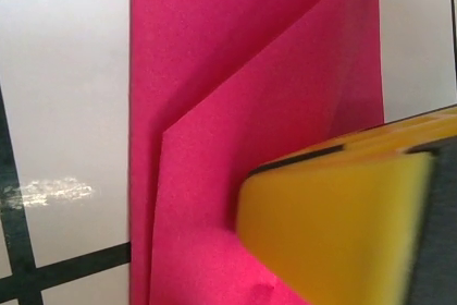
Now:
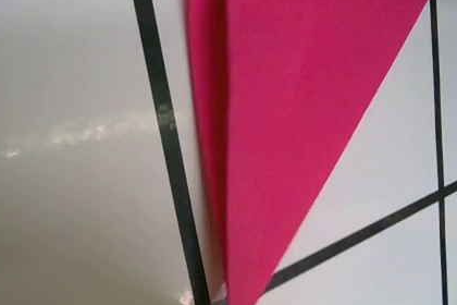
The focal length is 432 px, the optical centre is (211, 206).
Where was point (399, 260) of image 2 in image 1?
out of view
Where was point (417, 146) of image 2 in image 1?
out of view
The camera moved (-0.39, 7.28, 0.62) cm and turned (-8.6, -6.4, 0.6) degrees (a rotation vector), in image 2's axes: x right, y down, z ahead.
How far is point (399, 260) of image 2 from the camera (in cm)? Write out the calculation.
Same point in image 1: out of view, so can't triangulate
Depth ≈ 13.7 cm
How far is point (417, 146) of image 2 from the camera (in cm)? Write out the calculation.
Same point in image 1: out of view, so can't triangulate
Depth ≈ 13.6 cm
